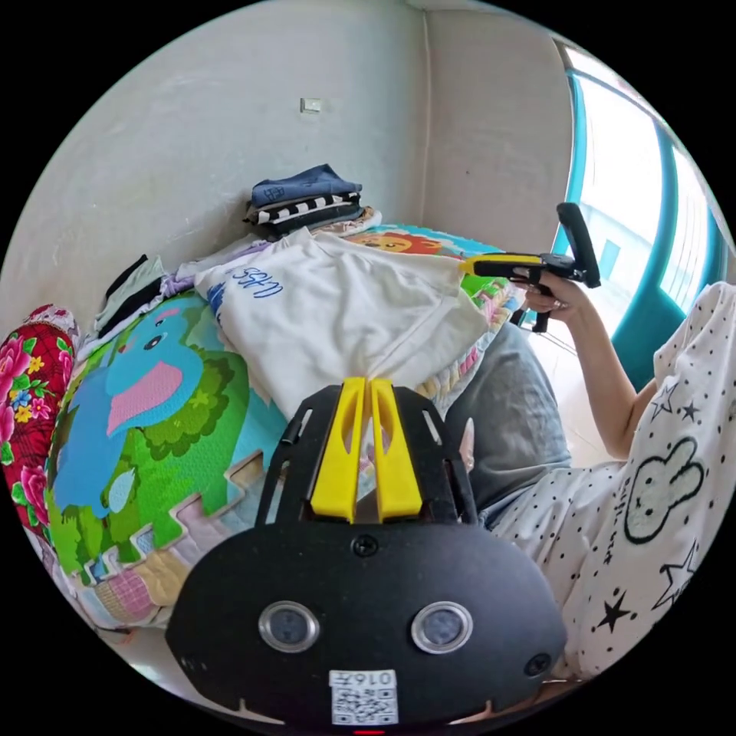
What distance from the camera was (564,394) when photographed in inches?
49.08

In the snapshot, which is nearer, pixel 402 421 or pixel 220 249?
pixel 402 421

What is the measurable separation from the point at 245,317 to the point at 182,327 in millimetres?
277

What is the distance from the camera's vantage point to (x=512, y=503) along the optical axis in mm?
317

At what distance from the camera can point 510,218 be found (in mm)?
1284

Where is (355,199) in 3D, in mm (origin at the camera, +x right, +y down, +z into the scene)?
(-72, -787, 779)

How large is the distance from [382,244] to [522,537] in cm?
88.2

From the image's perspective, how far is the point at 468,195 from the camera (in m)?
1.388

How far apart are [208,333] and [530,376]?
29.19 inches

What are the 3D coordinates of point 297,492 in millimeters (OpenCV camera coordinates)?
(-24, 38, 63)

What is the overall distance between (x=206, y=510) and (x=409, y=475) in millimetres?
237

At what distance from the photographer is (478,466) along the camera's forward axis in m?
0.469

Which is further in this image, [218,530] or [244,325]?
[244,325]

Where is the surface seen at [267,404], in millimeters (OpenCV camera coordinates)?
(-131, 36, 252)

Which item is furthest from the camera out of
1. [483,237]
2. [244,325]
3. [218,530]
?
[483,237]

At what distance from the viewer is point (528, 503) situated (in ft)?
0.861

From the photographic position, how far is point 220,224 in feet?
2.543

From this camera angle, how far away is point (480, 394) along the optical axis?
21.07 inches

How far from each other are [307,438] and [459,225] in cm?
225.0

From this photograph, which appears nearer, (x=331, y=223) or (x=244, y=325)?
(x=244, y=325)

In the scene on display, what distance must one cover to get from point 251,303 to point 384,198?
1.747 m

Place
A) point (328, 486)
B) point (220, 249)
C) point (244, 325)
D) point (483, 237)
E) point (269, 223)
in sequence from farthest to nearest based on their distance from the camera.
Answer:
point (483, 237) > point (220, 249) > point (269, 223) > point (244, 325) > point (328, 486)

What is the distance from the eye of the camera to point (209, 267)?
611mm
